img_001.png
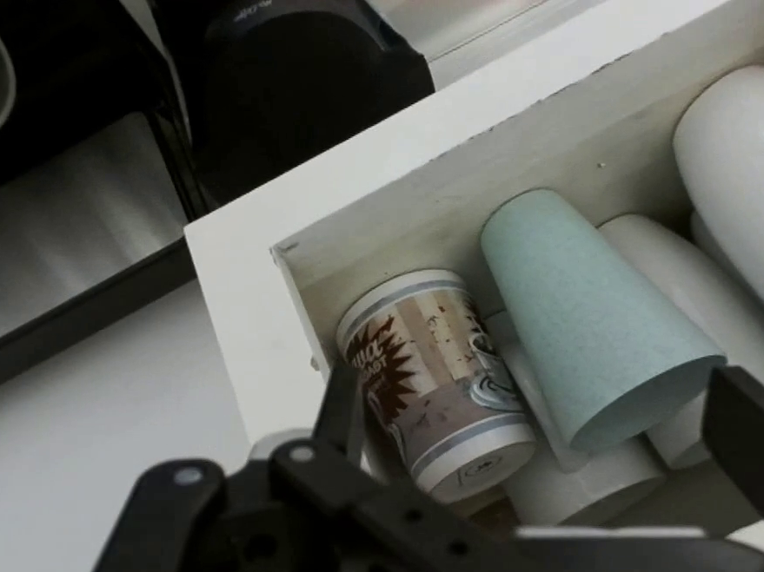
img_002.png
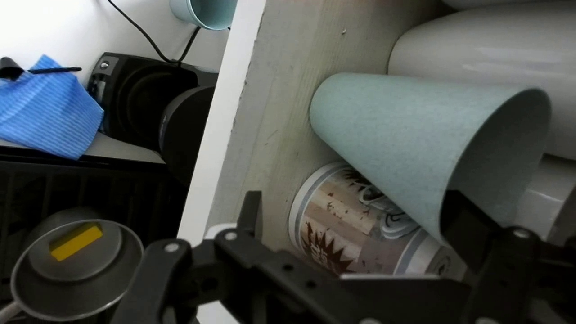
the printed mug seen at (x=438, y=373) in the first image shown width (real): 7.5cm
